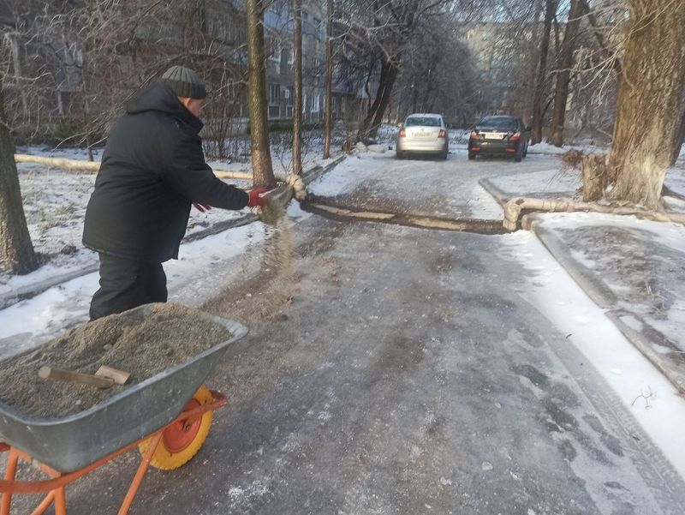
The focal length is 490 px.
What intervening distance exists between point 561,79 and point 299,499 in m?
25.7

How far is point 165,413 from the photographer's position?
237 cm

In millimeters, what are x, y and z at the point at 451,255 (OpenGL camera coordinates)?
(1556, 24, -7043)

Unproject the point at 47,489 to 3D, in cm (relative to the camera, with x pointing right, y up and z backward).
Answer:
(-117, -92, -196)

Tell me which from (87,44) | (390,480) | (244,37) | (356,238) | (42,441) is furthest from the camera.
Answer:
(244,37)

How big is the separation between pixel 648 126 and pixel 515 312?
5.18m

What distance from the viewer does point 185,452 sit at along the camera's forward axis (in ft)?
9.33

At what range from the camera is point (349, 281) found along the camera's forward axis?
593 cm

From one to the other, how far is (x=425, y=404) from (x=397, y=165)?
1338 cm

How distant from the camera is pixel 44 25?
37.6ft

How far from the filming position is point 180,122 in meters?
2.96

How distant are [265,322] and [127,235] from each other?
6.49 feet

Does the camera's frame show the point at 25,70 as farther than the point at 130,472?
Yes

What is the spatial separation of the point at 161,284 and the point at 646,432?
10.9ft

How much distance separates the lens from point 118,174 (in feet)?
9.68

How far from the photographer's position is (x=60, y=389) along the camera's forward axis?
2.16 m

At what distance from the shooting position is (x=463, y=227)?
28.5 feet

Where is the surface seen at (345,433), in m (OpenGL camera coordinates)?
(0.02, -1.13, -3.18)

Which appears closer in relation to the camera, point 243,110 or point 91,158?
point 91,158

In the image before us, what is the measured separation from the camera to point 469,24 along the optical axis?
67.9 feet

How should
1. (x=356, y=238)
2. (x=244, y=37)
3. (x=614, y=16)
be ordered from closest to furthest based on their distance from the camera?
(x=356, y=238) → (x=614, y=16) → (x=244, y=37)

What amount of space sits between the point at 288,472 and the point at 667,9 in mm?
8745
